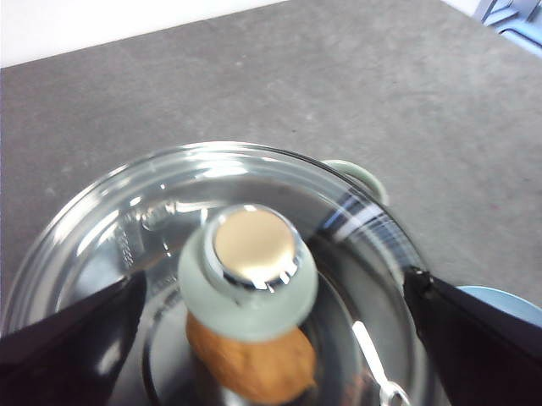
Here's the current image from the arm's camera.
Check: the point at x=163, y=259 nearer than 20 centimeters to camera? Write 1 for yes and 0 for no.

0

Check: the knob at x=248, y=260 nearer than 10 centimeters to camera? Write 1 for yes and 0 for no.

0

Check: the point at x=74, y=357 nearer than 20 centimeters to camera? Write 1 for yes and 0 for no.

1

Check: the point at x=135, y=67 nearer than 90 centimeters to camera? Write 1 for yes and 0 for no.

1

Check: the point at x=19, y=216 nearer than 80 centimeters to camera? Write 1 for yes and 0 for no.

1

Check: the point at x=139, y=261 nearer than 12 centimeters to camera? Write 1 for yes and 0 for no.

0

